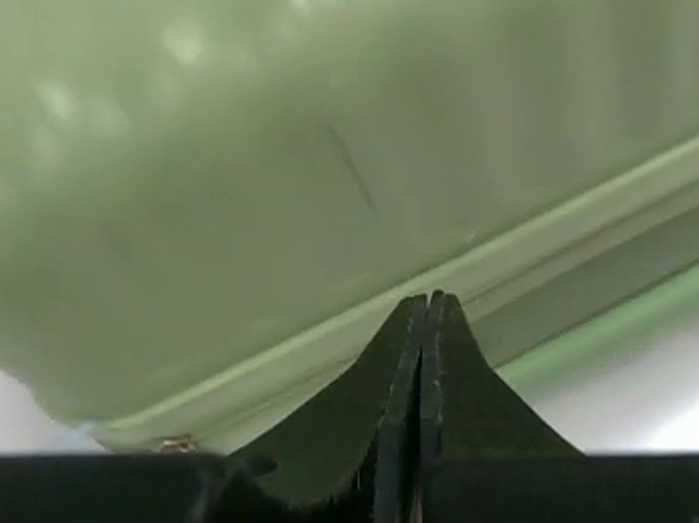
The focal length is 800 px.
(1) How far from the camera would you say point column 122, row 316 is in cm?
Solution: 20.2
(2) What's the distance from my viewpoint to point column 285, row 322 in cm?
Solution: 22.5
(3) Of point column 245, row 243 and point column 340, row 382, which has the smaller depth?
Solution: point column 340, row 382
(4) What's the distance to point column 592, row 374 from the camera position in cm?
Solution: 37.4
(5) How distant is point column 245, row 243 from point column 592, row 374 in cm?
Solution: 23.5
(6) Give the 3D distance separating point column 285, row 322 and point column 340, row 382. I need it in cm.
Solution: 12.3
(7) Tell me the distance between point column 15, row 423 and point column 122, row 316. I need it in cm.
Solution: 28.3
